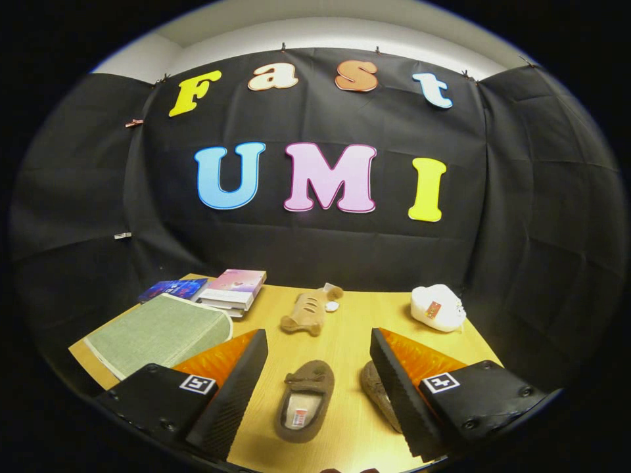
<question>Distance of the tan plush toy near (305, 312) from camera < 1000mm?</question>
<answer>Yes</answer>
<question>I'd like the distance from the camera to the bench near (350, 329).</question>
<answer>551mm</answer>
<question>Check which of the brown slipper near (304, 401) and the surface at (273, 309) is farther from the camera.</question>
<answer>The surface at (273, 309)</answer>
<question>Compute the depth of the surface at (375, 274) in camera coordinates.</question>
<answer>882mm</answer>
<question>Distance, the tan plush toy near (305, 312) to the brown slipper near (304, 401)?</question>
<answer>306mm</answer>
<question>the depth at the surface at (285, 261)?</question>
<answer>899mm</answer>
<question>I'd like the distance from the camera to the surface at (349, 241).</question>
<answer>861mm</answer>
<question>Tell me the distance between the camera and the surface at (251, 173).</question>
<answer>820mm</answer>
